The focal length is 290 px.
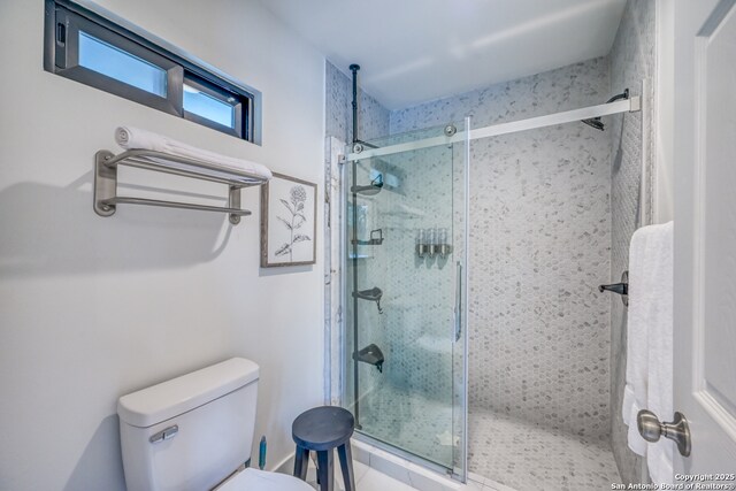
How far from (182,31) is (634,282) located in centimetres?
195

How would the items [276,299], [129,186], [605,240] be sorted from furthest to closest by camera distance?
[605,240] > [276,299] > [129,186]

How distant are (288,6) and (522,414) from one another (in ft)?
9.73

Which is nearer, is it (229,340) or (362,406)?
(229,340)

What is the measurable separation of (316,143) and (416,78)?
93 cm

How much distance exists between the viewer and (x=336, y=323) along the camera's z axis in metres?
1.92

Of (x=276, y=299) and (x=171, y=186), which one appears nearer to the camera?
(x=171, y=186)

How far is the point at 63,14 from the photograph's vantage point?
90 cm

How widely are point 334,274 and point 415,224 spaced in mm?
644

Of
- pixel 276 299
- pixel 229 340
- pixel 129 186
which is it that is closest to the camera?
pixel 129 186

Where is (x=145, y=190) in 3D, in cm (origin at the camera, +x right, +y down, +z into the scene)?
(-79, -20, 103)

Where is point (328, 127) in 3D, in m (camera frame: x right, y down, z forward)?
(-0.26, -0.77, 1.87)

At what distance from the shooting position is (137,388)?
1012mm

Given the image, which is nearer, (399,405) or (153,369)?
(153,369)

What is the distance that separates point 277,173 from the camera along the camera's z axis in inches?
60.0

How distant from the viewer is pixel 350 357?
202cm

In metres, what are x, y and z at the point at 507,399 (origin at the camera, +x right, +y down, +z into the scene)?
(1.06, 1.16, 2.19)

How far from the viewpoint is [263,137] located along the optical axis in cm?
146

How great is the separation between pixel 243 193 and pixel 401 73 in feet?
4.68

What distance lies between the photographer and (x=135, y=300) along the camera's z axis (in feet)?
3.31

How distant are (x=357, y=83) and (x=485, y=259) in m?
1.62

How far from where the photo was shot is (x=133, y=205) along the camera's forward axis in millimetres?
1006

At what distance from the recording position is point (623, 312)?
1.49 metres
